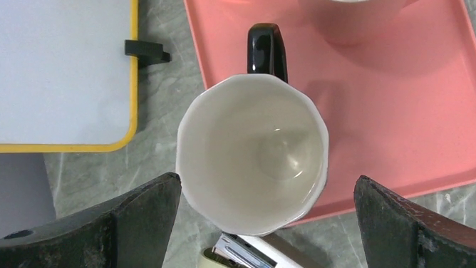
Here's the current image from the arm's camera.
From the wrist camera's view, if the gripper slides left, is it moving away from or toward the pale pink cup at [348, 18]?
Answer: away from
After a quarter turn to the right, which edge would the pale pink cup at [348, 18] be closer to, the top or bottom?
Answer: bottom
